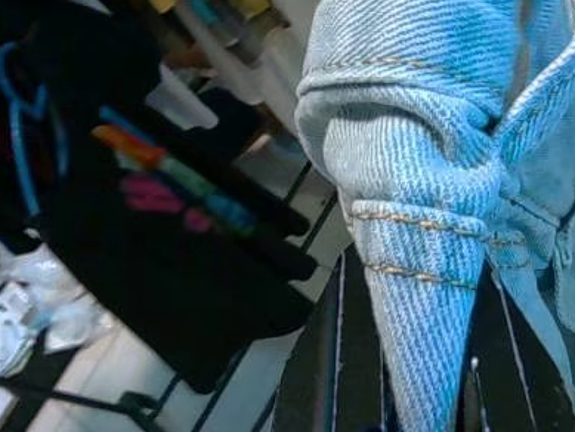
The surface at (529,360) is at a depth of 71 millimeters.
The surface at (503,65) and the surface at (417,148) sit about 20 millimeters from each other.
Depth-wise, the surface at (155,197) exceeds the surface at (333,101) by 656 millimeters.
The actual distance between the surface at (484,400) and the surface at (529,360) is close to 9 millimeters.
The image puts the surface at (484,400) at a depth of 66 millimeters.
The distance from the surface at (333,101) to the surface at (155,197) is 676 millimeters.
Measured from the camera, the surface at (306,397) is 70 millimeters away.
The surface at (417,148) sits 76 millimeters from the camera.
